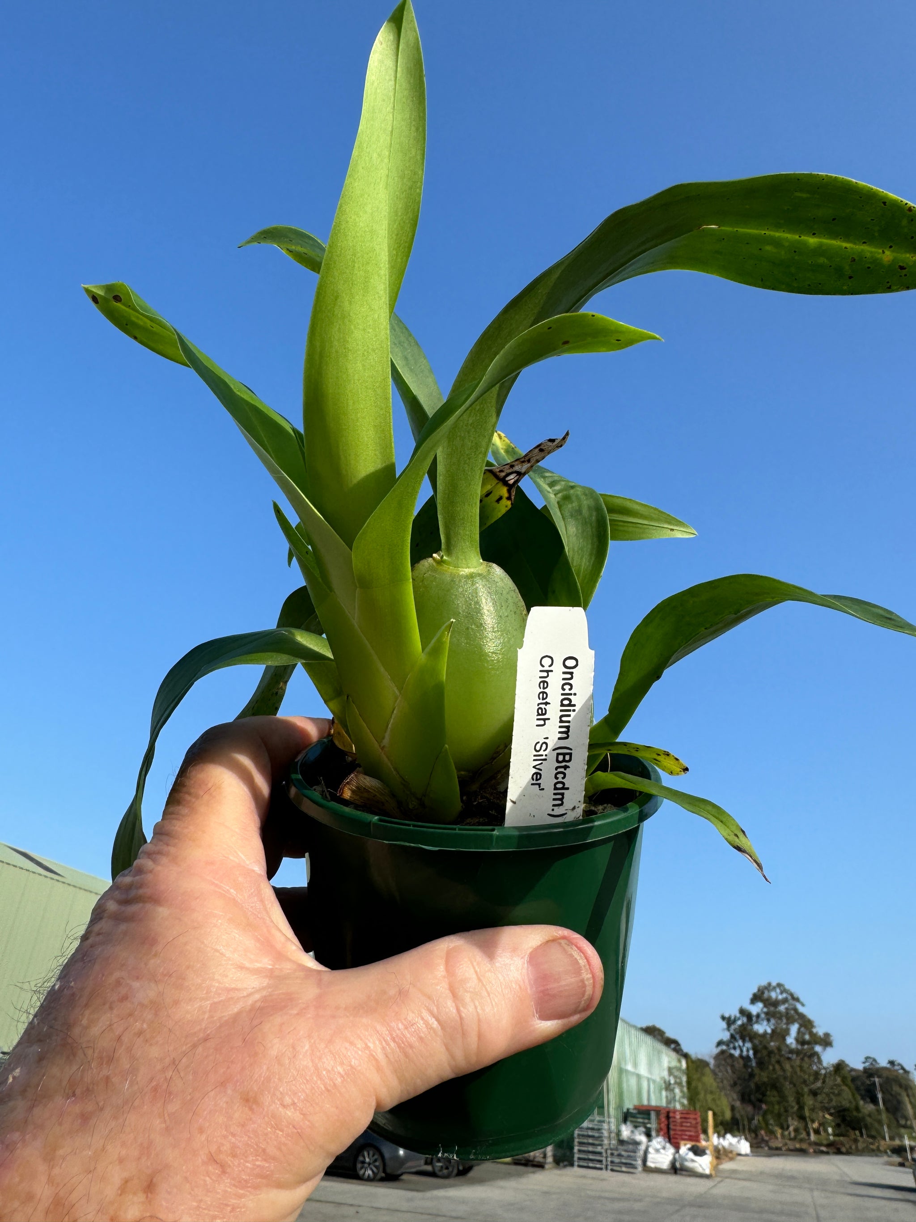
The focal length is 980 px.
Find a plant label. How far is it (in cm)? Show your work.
Location: (550, 717)
Edge pixels: (542, 823), (560, 607)
Span in pixels = sqrt((560 - 542)**2 + (823 - 607)**2) = 217 px
Actual span ~ 6.0 cm
Distance from the camera = focal length * actual span / span in pixels = 980 * 6.0 / 217 = 27.1 cm
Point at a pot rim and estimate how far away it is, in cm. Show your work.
Location: (470, 833)
Edge pixels: (291, 801), (642, 823)
Span in pixels = sqrt((642 - 291)**2 + (823 - 801)**2) = 352 px
Actual span ~ 9.3 cm
Distance from the camera = focal length * actual span / span in pixels = 980 * 9.3 / 352 = 25.9 cm
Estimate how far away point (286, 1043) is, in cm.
23.7
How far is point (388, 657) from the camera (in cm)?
28.0
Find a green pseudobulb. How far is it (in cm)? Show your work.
Location: (474, 654)
Edge pixels: (462, 568), (486, 761)
Span in pixels = sqrt((486 - 462)**2 + (761 - 568)**2) = 194 px
Actual span ~ 5.7 cm
Distance from the camera = focal length * actual span / span in pixels = 980 * 5.7 / 194 = 28.8 cm
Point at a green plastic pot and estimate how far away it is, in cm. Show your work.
Location: (464, 895)
Edge pixels: (299, 763), (567, 1129)
Span in pixels = sqrt((567 - 299)**2 + (1129 - 763)**2) = 454 px
Actual span ~ 12.8 cm
Distance from the camera = focal length * actual span / span in pixels = 980 * 12.8 / 454 = 27.6 cm
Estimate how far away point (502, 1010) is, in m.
0.26
